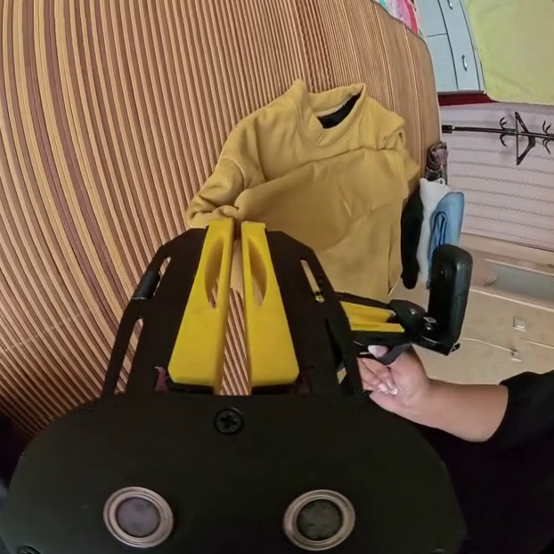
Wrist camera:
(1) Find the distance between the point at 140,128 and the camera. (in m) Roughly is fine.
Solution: 0.18 meters.
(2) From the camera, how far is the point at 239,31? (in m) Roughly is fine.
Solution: 0.21 meters.
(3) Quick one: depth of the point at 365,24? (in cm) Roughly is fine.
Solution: 40 centimeters.
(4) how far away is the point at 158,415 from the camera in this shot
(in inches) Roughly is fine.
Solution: 2 inches.
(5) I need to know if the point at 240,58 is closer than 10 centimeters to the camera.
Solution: No.
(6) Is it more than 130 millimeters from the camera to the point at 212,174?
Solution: Yes.
